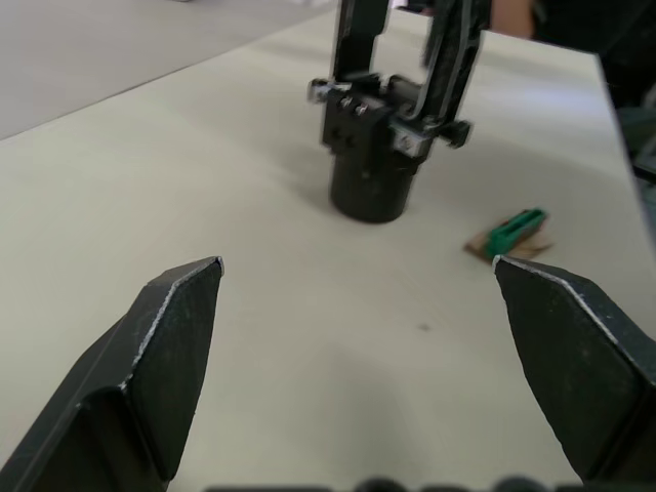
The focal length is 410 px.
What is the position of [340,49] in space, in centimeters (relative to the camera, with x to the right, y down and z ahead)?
(0.8, -9.8, 20.8)

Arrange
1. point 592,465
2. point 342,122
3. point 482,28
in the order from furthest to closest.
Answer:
point 342,122
point 482,28
point 592,465

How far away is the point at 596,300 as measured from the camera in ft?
0.231

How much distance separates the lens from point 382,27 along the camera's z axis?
209 millimetres

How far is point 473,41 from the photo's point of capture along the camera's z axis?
16.9cm

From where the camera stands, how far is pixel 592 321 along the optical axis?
0.220ft

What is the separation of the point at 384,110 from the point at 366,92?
0.078 feet

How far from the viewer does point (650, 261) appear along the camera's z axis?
236mm

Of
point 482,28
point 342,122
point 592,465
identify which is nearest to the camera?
point 592,465

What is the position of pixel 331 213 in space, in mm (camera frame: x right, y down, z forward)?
(3, -17, 244)

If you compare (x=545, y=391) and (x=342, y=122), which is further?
(x=342, y=122)

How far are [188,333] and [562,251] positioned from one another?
0.231 metres

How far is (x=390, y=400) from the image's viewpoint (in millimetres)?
148

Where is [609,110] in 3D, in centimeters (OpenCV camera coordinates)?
(30.5, -14.1, 43.2)

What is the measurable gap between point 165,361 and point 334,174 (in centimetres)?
18.1

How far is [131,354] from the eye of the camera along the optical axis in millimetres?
61

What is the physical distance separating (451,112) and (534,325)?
0.140 metres

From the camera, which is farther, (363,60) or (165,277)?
(363,60)

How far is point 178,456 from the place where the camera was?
7.2 cm

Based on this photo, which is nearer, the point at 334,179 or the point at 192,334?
the point at 192,334

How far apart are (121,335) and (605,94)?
57.6cm

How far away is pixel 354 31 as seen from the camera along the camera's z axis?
203 mm

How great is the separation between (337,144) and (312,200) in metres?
0.046
